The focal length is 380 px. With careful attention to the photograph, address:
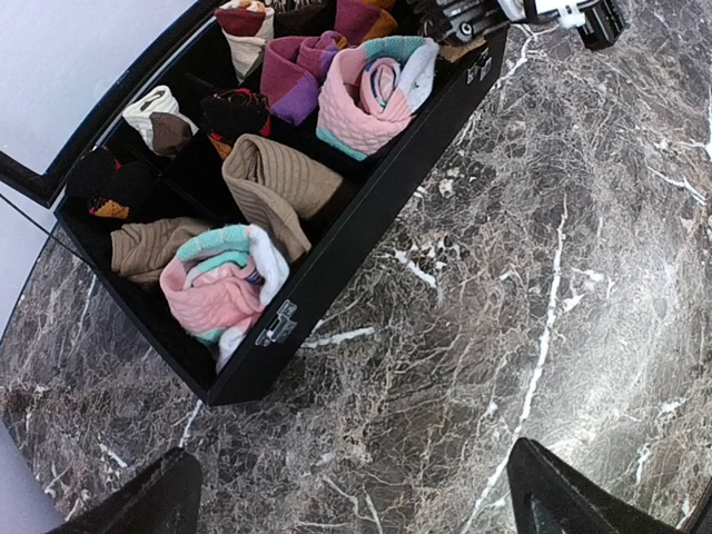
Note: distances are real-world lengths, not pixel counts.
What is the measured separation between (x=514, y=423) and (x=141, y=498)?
24.0 centimetres

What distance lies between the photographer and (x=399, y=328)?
267 mm

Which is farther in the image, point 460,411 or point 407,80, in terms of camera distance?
point 460,411

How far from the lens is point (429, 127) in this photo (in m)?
0.237

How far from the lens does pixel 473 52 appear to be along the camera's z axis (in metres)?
0.230

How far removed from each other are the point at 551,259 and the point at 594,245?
4.1cm

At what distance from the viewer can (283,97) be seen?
274mm

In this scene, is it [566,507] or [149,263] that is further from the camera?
[149,263]

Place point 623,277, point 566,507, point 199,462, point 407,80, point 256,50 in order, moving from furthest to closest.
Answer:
point 256,50
point 199,462
point 623,277
point 407,80
point 566,507

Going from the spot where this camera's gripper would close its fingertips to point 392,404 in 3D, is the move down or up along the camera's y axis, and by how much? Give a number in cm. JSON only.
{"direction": "down", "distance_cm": 4.0}

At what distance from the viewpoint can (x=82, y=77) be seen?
0.815ft

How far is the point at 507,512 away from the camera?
0.216 metres

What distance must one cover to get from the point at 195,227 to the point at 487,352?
229mm

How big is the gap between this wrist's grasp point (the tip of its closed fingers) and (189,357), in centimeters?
16.8

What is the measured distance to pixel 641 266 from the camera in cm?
23.9

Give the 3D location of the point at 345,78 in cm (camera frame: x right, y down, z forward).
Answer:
(-0.1, -12.3, 22.7)

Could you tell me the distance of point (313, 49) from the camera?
0.257m

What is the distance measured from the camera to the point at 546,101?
29.1 cm

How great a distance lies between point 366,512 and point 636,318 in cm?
24.7

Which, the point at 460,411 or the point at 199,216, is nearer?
the point at 460,411

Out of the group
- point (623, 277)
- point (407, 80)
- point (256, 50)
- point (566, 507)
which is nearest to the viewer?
point (566, 507)

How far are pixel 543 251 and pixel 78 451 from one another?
46.5cm

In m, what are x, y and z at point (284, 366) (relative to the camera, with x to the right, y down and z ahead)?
(-0.046, 0.071, 0.271)

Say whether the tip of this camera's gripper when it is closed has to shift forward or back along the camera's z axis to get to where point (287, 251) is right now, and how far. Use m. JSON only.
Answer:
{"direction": "forward", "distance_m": 0.132}

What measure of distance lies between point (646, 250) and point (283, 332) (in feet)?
0.926

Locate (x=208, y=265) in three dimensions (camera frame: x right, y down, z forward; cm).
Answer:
(-8.4, -0.2, 22.3)

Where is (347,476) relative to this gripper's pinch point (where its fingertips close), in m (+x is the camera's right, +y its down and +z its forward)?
(-0.002, 0.094, 0.153)
